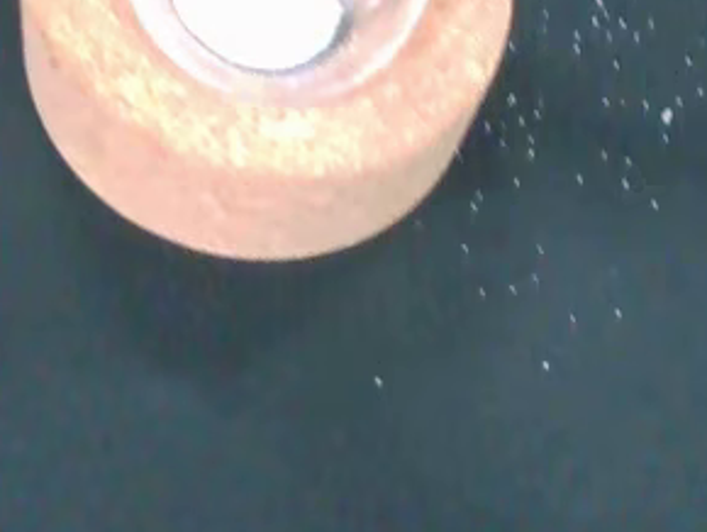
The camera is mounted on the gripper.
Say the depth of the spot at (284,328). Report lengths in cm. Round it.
roughly 24 cm
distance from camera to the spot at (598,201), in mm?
roughly 266 mm
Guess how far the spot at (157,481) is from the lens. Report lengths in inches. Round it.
roughly 9 in
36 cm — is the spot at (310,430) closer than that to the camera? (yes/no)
yes
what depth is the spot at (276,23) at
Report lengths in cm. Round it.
roughly 23 cm
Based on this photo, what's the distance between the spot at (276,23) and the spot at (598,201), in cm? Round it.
roughly 7 cm
